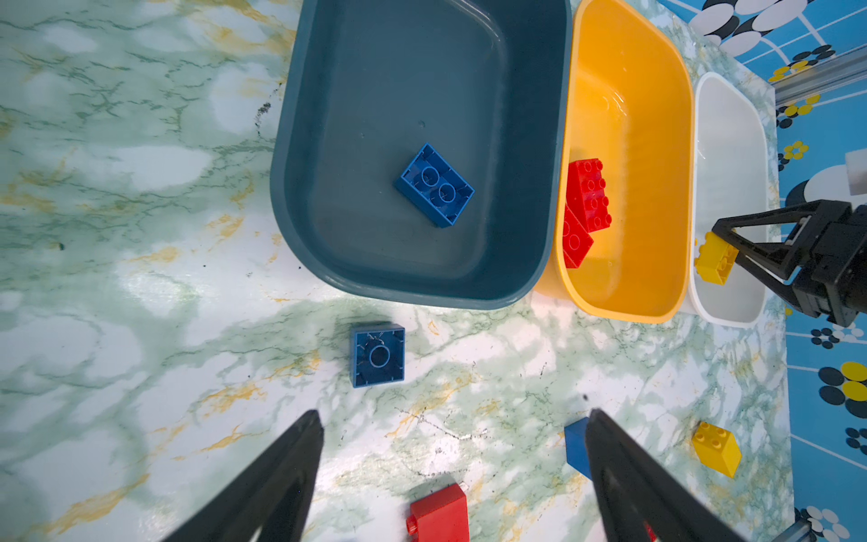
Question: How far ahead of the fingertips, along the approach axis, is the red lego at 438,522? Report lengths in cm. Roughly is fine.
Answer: Still 5 centimetres.

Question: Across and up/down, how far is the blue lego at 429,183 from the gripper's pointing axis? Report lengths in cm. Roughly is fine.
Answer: The alignment correction needed for the blue lego at 429,183 in the end effector's frame is 1 centimetre left and 3 centimetres up.

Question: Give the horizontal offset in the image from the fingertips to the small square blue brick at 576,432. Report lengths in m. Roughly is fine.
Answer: For the small square blue brick at 576,432: 0.12 metres right.

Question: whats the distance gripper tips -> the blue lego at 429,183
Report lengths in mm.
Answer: approx 159 millimetres

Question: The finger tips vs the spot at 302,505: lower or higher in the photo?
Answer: In the photo, the finger tips appear higher than the spot at 302,505.

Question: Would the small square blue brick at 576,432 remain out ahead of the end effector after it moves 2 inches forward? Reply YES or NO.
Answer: YES.

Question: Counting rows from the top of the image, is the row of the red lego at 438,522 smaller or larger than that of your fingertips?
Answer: The row number is larger for the red lego at 438,522.

